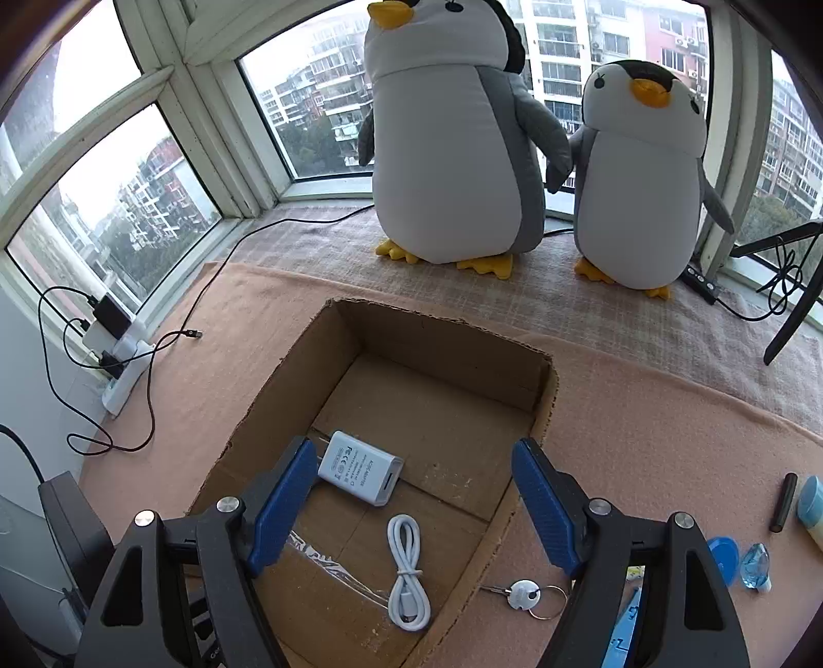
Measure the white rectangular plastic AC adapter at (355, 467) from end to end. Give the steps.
Actual size ≈ 5.1 cm
Edge pixels: (324, 453), (395, 485)
Size in pixels = √((395 - 324)² + (485 - 453)²) = 78 px
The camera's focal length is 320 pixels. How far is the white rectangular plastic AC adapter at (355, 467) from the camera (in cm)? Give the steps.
Distance from the camera = focal length · actual size / size in pixels = 320 · 5.1 / 78 = 20.9 cm
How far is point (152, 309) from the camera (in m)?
0.408
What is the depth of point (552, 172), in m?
0.229
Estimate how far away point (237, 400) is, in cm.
28.1
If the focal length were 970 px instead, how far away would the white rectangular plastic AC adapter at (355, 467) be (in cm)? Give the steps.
Distance from the camera = focal length · actual size / size in pixels = 970 · 5.1 / 78 = 63.4 cm
